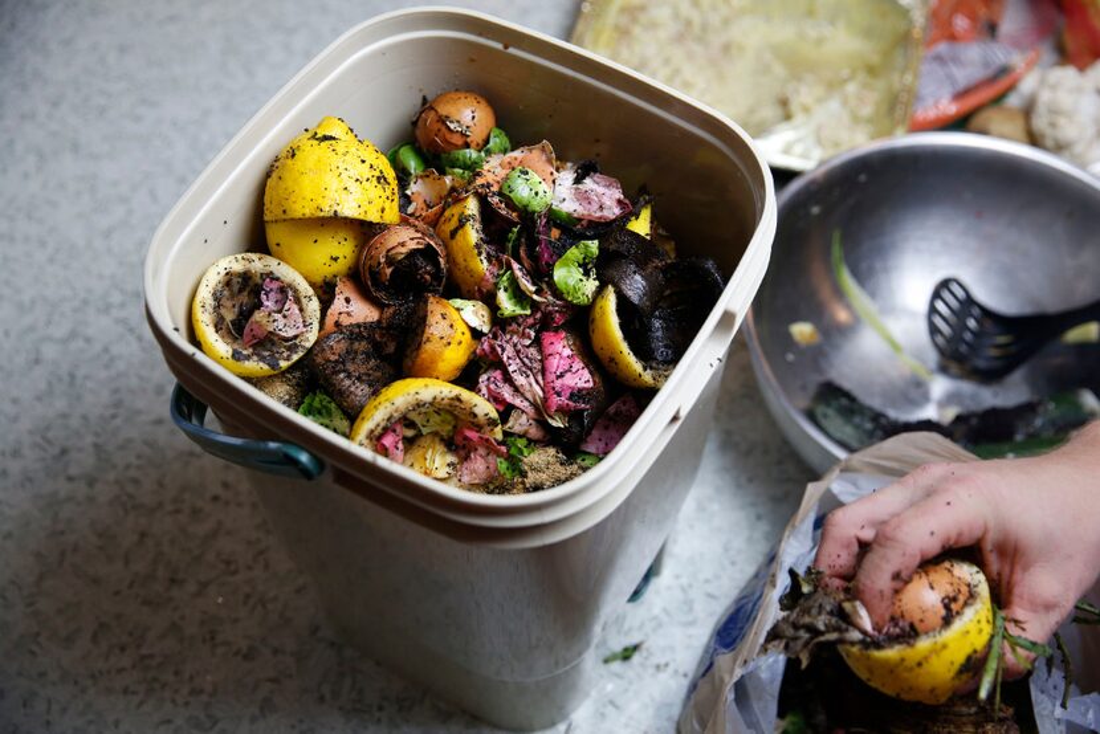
Question: Between the lemon peel at pixel (931, 652) and the spot at pixel (679, 212), which is further from where the shot was taken?
Answer: The spot at pixel (679, 212).

Question: Between the green leaf scrap at pixel (578, 273) and the spot at pixel (25, 504), which is further from where the shot was taken?
Answer: The spot at pixel (25, 504).

Question: Between the spot at pixel (977, 529) and the spot at pixel (239, 618), which is further from where the shot was taken?
Answer: The spot at pixel (239, 618).

Question: The bucket handle — depth?
Answer: 66.6cm.

Question: What distance is the yellow lemon half at pixel (326, 199) from the camera at?
Answer: 73.2cm.

Question: Straight-line distance, the yellow lemon half at pixel (326, 199) to the spot at pixel (25, 504)?
Answer: 35.9cm.

Question: dist the lemon peel at pixel (931, 652) to the green leaf scrap at pixel (578, 273)?
Answer: 25.2cm.

